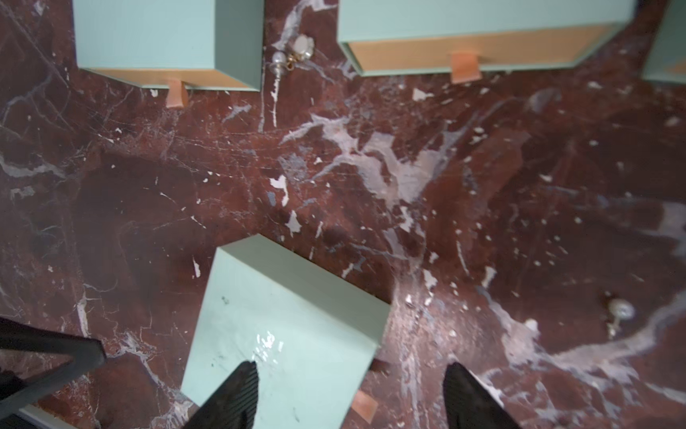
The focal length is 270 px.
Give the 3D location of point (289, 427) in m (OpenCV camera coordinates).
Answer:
(-0.027, 0.103, 0.137)

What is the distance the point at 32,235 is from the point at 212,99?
228 millimetres

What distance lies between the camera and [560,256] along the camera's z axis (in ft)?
0.40

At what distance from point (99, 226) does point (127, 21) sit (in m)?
0.15

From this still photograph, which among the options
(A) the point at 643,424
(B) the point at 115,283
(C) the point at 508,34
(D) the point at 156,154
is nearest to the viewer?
(C) the point at 508,34

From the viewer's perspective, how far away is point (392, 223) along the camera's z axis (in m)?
0.14

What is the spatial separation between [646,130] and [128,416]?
38.9 cm

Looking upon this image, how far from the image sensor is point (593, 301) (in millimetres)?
119

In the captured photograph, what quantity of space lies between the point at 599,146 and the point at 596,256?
0.04 meters

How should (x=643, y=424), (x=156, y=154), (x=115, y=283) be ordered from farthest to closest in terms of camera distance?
1. (x=115, y=283)
2. (x=156, y=154)
3. (x=643, y=424)

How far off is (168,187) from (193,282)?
0.211 feet

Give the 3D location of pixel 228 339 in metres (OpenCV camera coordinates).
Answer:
(-0.060, 0.062, 0.143)

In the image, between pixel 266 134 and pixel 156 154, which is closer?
pixel 266 134

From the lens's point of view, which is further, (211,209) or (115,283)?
(115,283)

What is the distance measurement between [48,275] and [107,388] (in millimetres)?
109

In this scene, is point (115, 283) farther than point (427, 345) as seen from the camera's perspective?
Yes

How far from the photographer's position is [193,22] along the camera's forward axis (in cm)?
12.5

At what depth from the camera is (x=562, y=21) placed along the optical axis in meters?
0.08

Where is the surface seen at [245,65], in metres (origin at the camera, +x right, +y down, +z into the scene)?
(-0.051, -0.073, 0.144)

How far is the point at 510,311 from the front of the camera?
5.14 inches

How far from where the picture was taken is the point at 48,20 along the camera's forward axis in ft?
0.68

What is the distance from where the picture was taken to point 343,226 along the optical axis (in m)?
0.15

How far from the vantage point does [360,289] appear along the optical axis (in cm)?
15.2
